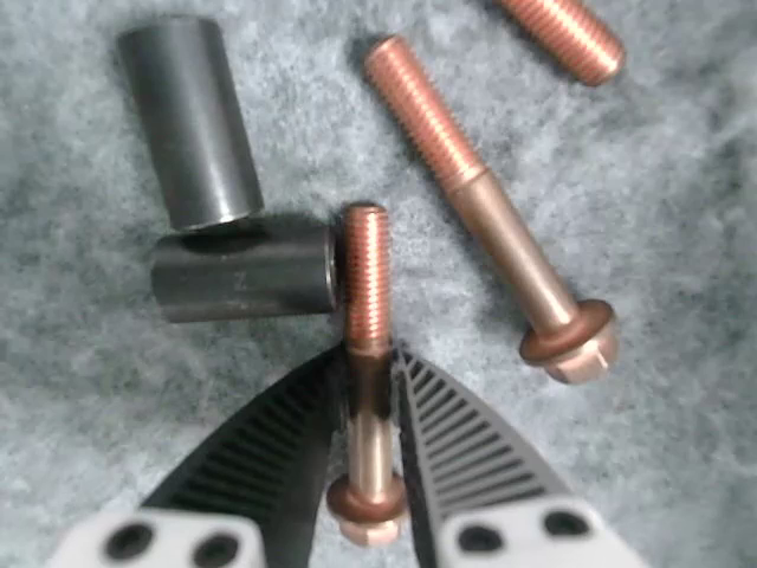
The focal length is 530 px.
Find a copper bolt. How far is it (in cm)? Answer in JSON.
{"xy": [571, 342], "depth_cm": 10.9}
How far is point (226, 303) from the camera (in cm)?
10.7
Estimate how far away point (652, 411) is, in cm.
12.8
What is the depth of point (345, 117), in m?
0.110
